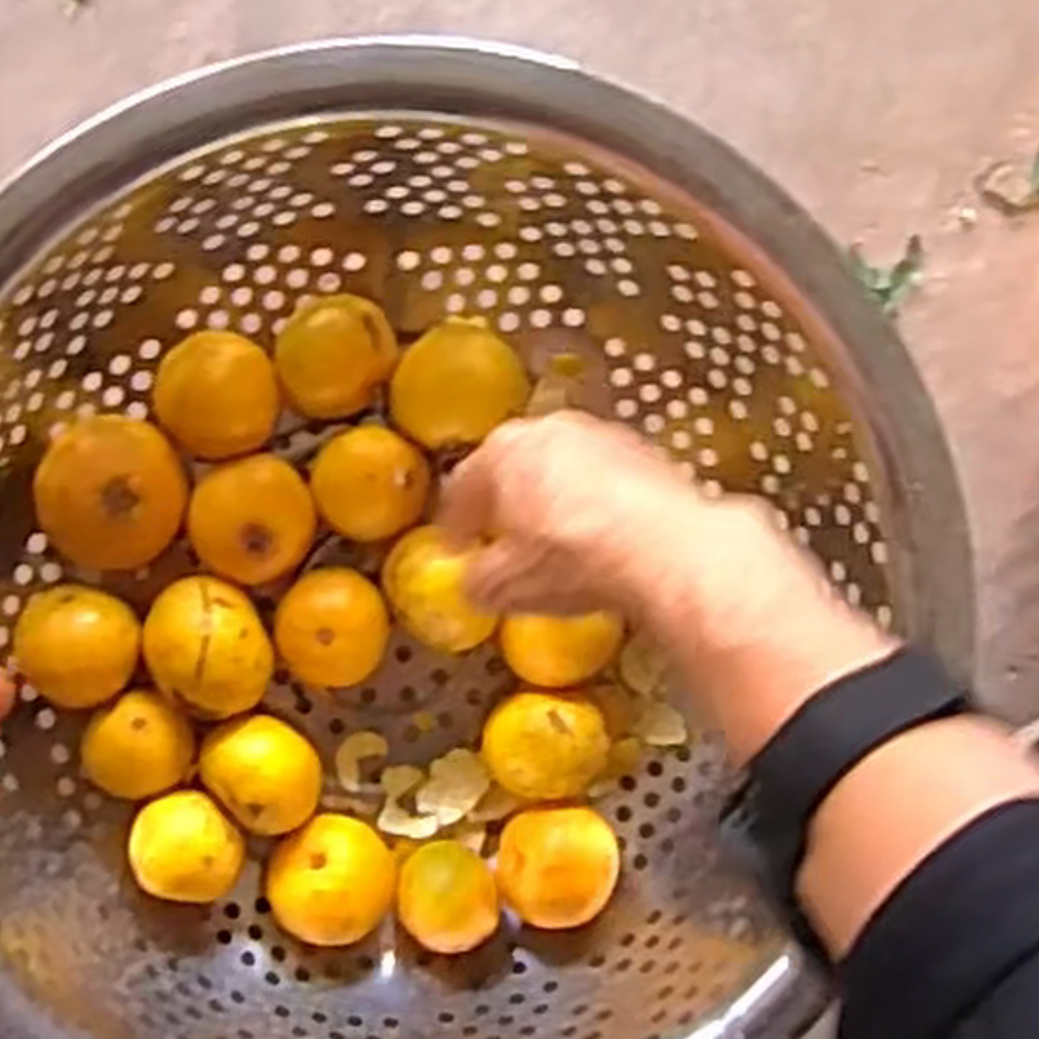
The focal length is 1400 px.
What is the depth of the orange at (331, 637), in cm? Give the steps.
Opposite edges: (330, 566), (330, 693)
Actual size ≈ 5.6 cm
Apparent size = 693 - 566 = 127 px
Depth = focal length * actual size / apparent size = 1400 * 5.6 / 127 = 61.7 cm
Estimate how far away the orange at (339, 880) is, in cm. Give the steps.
Opposite edges: (330, 810), (330, 951)
Actual size ≈ 6.3 cm
Apparent size = 951 - 810 = 141 px
Depth = focal length * actual size / apparent size = 1400 * 6.3 / 141 = 62.6 cm
